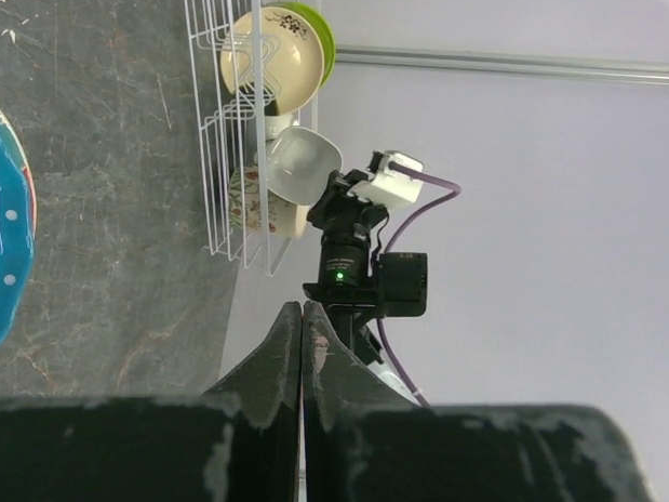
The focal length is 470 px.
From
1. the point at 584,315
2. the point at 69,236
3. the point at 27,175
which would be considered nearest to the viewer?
the point at 27,175

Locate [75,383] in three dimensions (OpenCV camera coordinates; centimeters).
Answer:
(-25.7, 13.1, 44.5)

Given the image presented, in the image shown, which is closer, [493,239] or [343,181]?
[343,181]

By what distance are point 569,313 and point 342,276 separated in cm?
52.3

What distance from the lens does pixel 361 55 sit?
965mm

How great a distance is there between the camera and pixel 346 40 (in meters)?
0.952

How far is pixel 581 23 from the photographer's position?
87.7cm

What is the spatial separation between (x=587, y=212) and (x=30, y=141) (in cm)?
85.8

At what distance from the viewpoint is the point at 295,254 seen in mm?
907

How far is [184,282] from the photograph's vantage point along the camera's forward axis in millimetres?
657

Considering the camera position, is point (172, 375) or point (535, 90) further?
point (535, 90)

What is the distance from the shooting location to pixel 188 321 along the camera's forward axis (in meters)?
0.686

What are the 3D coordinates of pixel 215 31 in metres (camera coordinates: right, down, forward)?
(-0.164, -0.301, 0.633)

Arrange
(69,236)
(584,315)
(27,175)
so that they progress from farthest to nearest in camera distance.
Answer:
(584,315)
(69,236)
(27,175)

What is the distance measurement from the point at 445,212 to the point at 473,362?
28.0 cm

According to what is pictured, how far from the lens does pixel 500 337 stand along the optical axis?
84.4 cm

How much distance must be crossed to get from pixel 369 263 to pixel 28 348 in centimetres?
34.8

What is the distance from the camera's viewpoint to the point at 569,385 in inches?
32.08

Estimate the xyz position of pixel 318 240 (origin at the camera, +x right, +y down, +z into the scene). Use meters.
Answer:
(-0.032, -0.020, 0.906)

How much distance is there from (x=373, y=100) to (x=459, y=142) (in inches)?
7.64

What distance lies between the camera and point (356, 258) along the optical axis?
1.719 feet

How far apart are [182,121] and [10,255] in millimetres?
326

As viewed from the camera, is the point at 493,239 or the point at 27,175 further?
the point at 493,239
